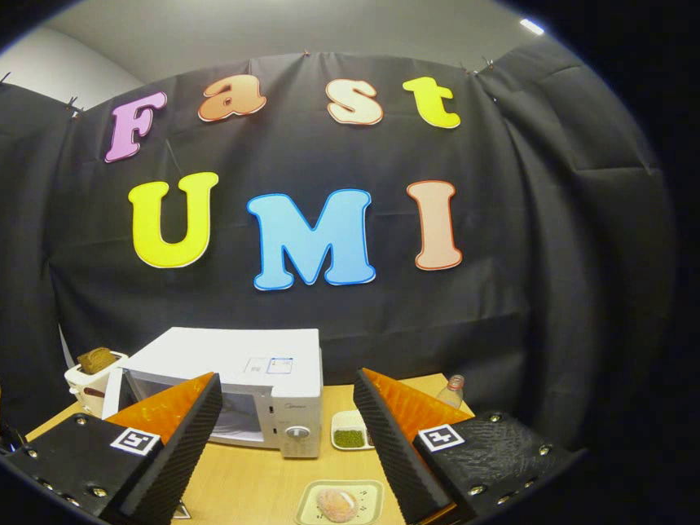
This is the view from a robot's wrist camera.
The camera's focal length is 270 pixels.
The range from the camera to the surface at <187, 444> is 2.5in.
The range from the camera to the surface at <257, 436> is 16.0in.
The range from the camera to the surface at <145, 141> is 22.2in.
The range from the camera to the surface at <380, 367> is 28.4in.
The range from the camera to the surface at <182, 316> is 24.8in.
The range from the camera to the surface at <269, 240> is 26.3in.
